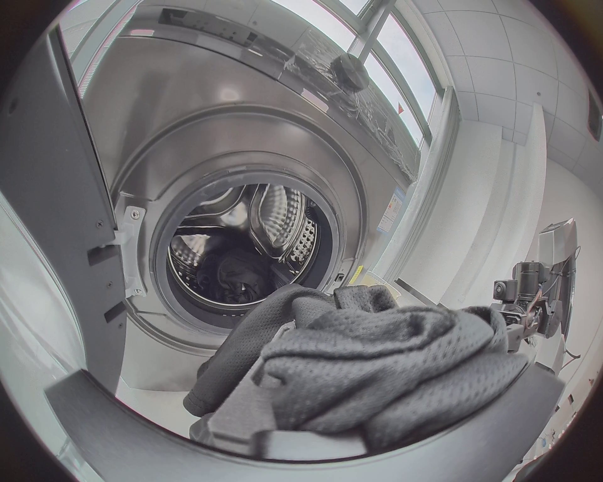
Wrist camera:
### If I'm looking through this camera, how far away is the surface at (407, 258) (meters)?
1.973 meters

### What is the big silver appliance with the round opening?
A front-loading washing machine

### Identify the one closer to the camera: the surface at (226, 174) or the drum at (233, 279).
the surface at (226, 174)

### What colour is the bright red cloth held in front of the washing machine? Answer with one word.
Grey

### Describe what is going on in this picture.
A gripper is holding a bunched-up grey textured cloth in front of a front-loading washing machine. The machine's door is open, and some dark fabric can be seen inside. There are windows above the machine and white walls to the right.

